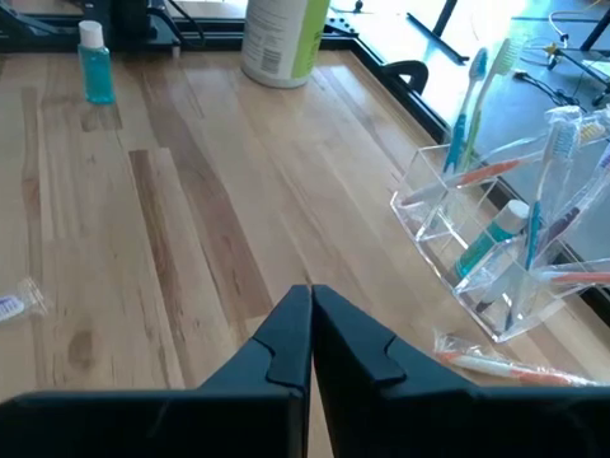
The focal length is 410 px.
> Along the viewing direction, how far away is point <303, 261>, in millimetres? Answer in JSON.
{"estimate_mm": 390}
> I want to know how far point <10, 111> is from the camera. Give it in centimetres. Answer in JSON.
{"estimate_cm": 43.2}
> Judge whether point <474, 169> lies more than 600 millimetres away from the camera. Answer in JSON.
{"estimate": false}
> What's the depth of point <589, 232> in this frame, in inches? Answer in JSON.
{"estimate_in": 77.1}
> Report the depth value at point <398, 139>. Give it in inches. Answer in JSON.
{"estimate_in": 22.3}
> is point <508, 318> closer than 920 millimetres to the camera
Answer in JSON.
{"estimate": true}
